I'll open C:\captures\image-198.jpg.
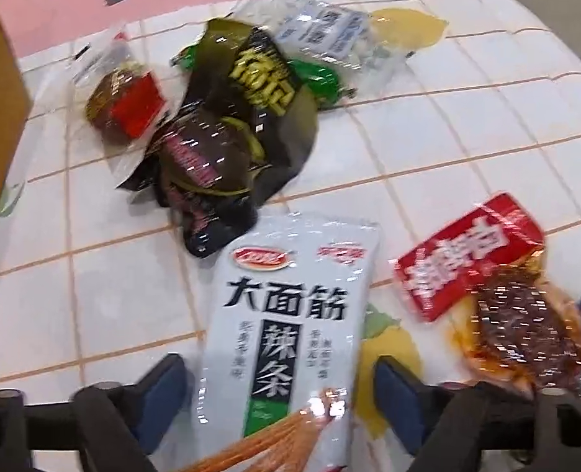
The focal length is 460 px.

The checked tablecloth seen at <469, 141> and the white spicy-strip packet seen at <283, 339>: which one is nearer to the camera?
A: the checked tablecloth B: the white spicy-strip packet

B: the white spicy-strip packet

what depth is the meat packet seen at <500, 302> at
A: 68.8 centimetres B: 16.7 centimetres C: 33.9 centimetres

B: 16.7 centimetres

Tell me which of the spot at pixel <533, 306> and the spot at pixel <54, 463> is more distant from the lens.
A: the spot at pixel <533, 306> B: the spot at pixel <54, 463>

A: the spot at pixel <533, 306>

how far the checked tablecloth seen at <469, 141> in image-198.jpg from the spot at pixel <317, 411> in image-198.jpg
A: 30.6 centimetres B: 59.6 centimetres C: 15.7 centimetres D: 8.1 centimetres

C: 15.7 centimetres

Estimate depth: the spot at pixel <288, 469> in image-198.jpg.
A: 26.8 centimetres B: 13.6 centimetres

B: 13.6 centimetres

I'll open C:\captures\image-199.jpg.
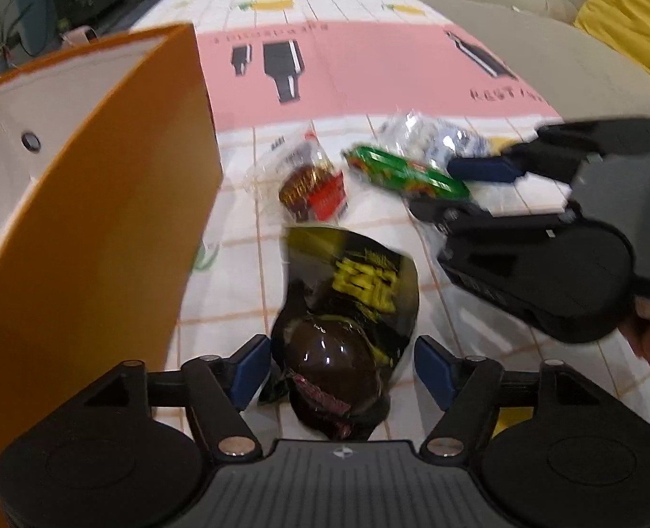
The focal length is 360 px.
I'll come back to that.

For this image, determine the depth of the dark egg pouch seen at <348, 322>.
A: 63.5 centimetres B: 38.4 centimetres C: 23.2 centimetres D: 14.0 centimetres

D: 14.0 centimetres

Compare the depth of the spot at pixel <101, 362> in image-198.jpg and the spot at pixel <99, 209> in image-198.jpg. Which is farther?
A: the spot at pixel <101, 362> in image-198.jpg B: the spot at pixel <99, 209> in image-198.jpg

B: the spot at pixel <99, 209> in image-198.jpg

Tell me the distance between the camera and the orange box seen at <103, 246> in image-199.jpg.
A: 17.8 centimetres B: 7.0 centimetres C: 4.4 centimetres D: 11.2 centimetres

D: 11.2 centimetres

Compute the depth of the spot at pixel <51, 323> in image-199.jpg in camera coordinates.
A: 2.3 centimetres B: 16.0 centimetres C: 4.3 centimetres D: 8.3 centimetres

D: 8.3 centimetres

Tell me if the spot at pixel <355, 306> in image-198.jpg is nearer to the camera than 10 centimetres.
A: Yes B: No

B: No

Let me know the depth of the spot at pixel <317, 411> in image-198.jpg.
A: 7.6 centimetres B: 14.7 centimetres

B: 14.7 centimetres

